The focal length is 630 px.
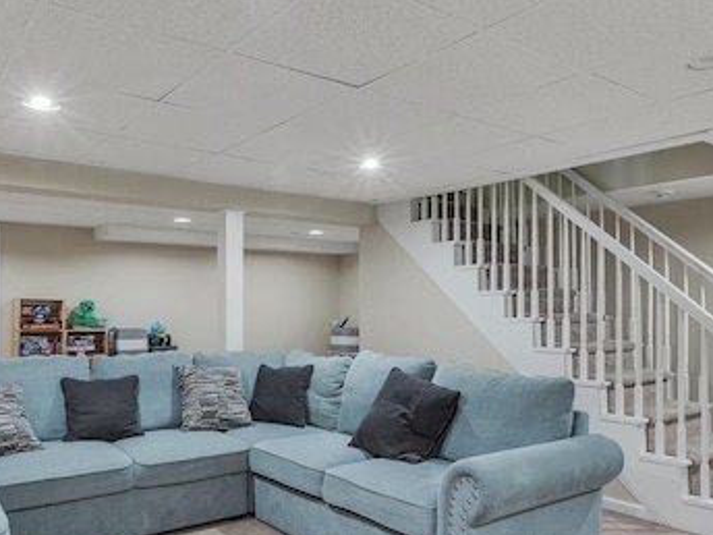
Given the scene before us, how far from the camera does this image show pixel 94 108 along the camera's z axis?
293 centimetres

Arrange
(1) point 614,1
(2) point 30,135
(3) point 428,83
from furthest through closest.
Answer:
(2) point 30,135 → (3) point 428,83 → (1) point 614,1

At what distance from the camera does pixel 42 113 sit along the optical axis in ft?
9.71

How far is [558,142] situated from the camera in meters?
3.75

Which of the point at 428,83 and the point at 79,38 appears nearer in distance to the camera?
the point at 79,38

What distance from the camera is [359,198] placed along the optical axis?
17.8ft

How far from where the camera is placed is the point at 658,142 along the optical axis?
12.4 feet

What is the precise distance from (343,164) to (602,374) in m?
2.09

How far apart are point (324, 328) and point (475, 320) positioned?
4222 mm

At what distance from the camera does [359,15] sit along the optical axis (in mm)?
2109

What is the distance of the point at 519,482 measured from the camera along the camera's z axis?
2446 mm

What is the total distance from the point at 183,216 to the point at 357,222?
5.40 feet

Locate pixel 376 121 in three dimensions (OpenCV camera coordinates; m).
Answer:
(0.08, -0.73, 3.26)

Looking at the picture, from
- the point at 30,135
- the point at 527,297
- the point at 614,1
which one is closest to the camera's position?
the point at 614,1

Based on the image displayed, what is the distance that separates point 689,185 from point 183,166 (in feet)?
12.1

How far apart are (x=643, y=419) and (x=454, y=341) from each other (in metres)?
1.55

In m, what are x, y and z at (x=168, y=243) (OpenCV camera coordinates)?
(-2.15, -0.27, 6.96)

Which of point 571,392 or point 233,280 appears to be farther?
point 233,280

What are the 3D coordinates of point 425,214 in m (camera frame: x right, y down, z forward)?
(0.56, -0.43, 5.41)

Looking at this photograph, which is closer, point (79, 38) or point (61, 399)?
point (79, 38)

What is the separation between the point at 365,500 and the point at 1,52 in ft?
7.66

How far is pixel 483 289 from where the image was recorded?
4889 mm

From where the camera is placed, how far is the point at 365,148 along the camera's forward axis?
377cm
